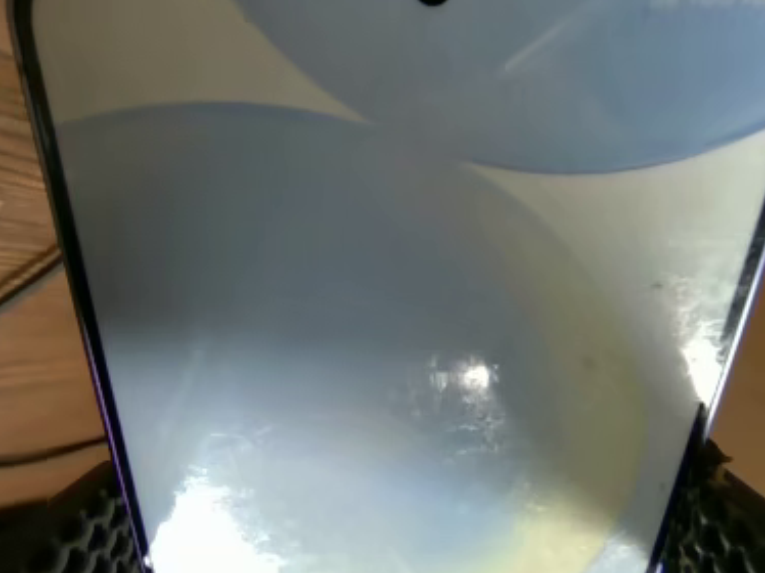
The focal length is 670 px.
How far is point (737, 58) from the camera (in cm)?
6.3
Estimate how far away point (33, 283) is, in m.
0.24
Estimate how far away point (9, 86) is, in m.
0.16
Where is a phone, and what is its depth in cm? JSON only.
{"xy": [418, 134], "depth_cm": 6.6}
